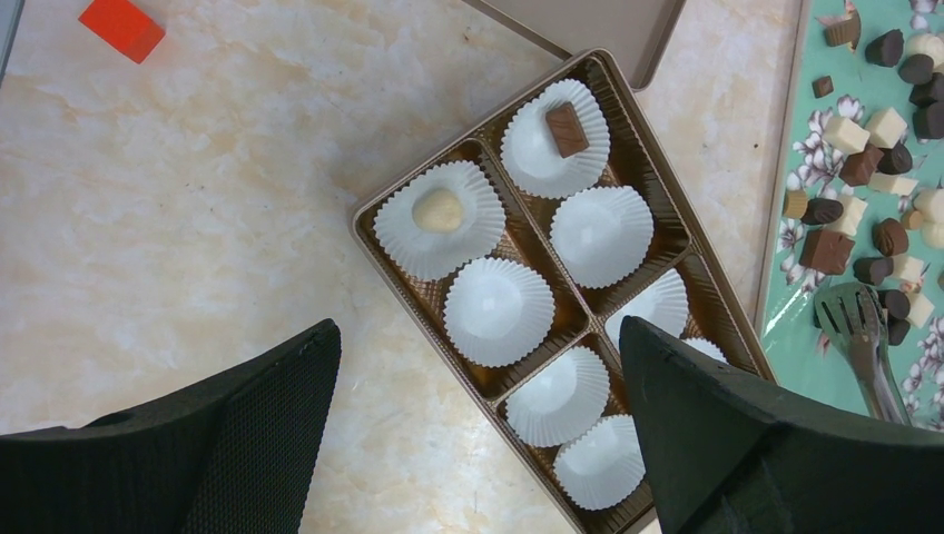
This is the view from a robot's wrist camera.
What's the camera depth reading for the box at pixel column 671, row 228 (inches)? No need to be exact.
approximately 14 in

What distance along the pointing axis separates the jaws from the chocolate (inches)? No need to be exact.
approximately 8 in

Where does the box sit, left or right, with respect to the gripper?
right

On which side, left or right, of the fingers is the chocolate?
right

